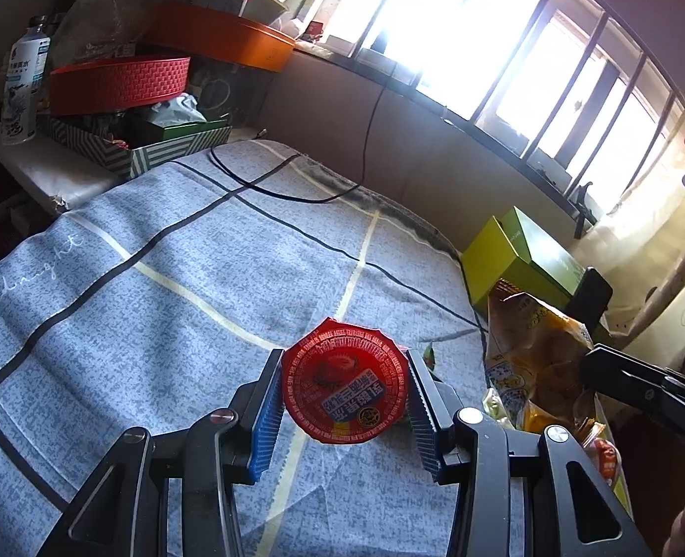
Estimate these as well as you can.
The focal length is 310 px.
I'd like the distance from the camera to the spot at [347, 500]. (Unit: inches)
5.3 inches.
how far away is the spot at [341, 138] from the camera in this shot
(Unit: inches)
22.4 inches.
what depth is the spot at [123, 363] at
(Unit: inches)
5.2 inches.
depth of the spot at [204, 310]
(Unit: inches)
7.4 inches.
Is the spot at [571, 306] out past 29 inches from the camera?
No.
Is the spot at [290, 254] more in the foreground than the spot at [299, 108]?
Yes.
